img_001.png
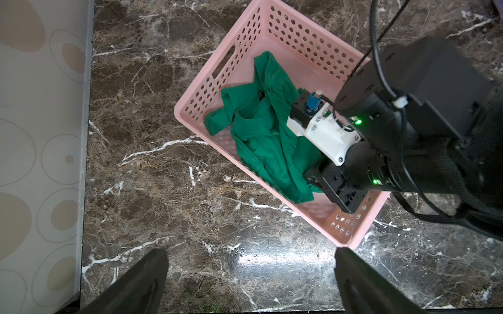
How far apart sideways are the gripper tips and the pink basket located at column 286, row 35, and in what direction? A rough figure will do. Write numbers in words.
Right seventy-one millimetres

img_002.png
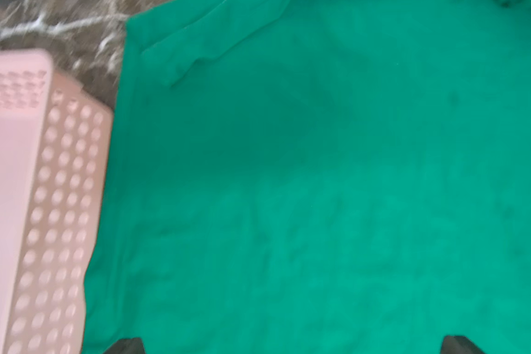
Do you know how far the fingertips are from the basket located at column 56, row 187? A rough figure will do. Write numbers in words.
Two hundred forty-six millimetres

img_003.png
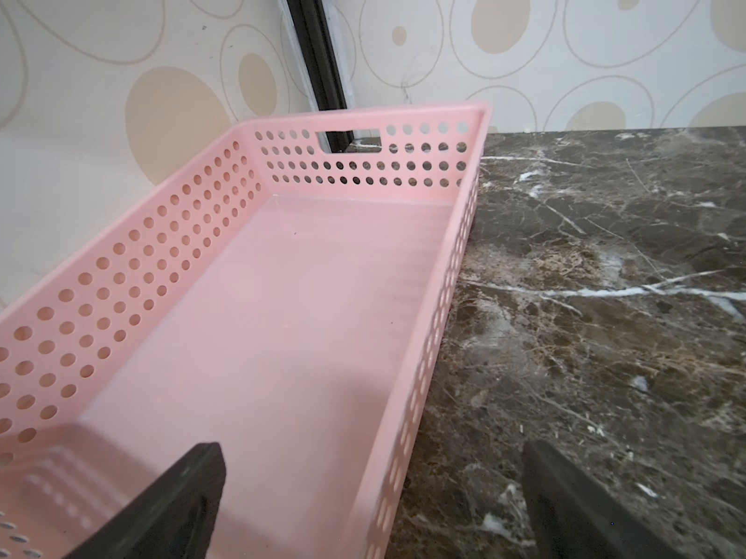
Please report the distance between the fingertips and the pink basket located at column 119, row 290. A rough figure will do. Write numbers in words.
Two hundred thirty-one millimetres

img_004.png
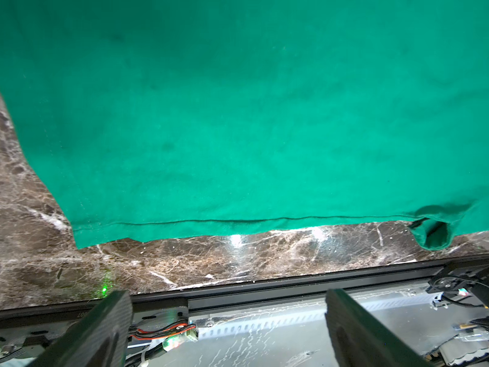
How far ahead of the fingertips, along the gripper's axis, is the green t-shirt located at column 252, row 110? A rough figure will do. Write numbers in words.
Seventy-nine millimetres

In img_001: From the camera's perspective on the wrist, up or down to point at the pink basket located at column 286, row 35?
Up

